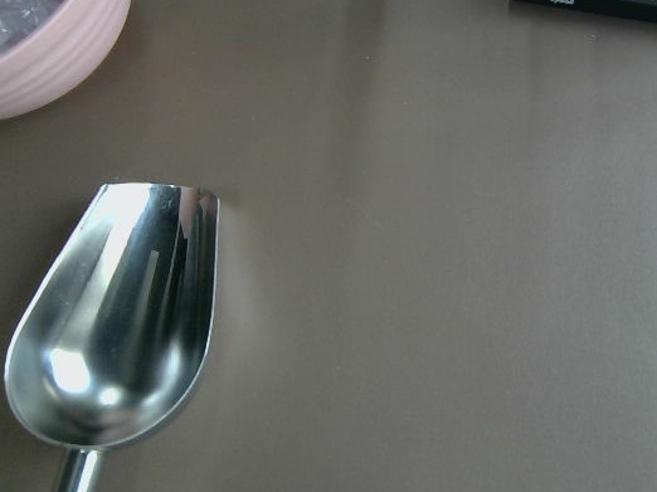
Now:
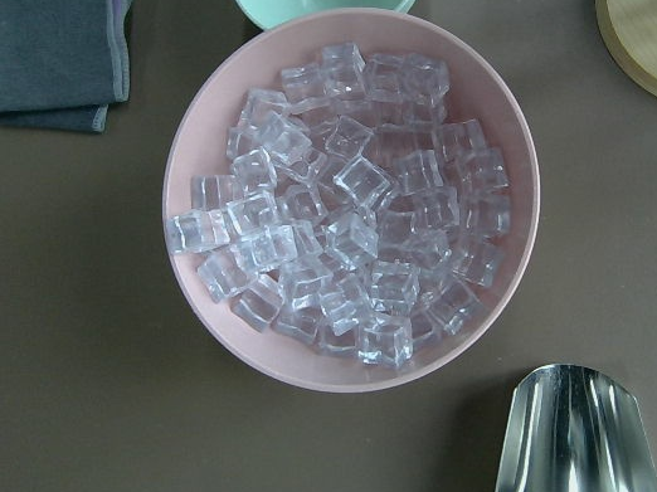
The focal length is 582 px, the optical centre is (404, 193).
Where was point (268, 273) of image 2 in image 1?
out of view
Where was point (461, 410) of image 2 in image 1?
[60, 225]
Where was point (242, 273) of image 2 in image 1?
out of view
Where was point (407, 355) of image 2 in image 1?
out of view
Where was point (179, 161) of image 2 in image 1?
out of view
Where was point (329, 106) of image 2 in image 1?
out of view
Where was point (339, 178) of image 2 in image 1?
out of view
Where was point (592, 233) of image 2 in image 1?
[234, 69]
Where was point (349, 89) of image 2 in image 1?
out of view
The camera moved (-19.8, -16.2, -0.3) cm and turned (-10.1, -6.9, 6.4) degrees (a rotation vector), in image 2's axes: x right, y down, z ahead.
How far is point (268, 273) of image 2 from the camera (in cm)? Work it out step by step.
In image 1: out of view, so can't triangulate
Depth ~ 32.8 cm
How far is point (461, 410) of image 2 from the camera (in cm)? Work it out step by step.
In image 1: (60, 225)
Lens distortion: small
Corrected for the turn = (60, 225) rotated by (10.1, 6.9, -6.4) degrees = (148, 156)
Disparity in x = 148 - 461 = -313 px
Pixels from centre = 148 - 404 = -256 px
Depth = (focal length * move right - pixels from centre * move ahead) / disparity = (582 * (-19.8) - (-256) * (-0.3)) / (-313) = (-11523.6 - 76.8) / (-313) = -11600.4 / (-313) = 37.1 cm
